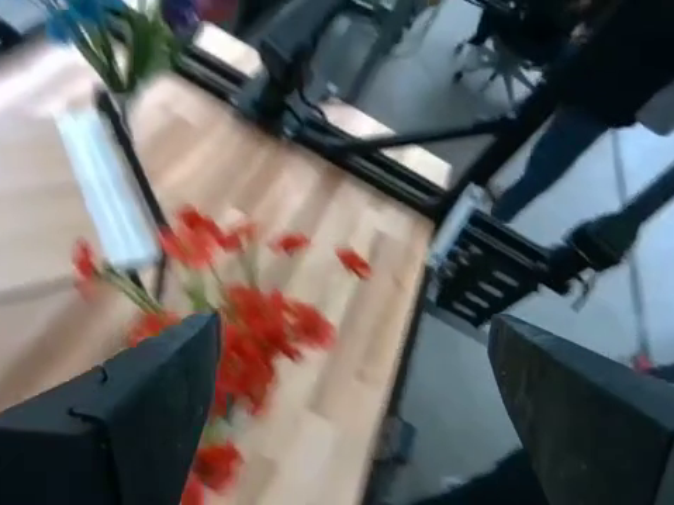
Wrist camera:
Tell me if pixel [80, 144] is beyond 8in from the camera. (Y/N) Y.
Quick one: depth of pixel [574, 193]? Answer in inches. Roughly 102.0in.
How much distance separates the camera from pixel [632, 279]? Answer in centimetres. Roughly 253.3cm.
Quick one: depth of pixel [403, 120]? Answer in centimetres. Roughly 243.6cm.
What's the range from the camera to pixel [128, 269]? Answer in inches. Roughly 16.2in.
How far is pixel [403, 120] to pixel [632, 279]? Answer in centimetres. Roughly 152.7cm.
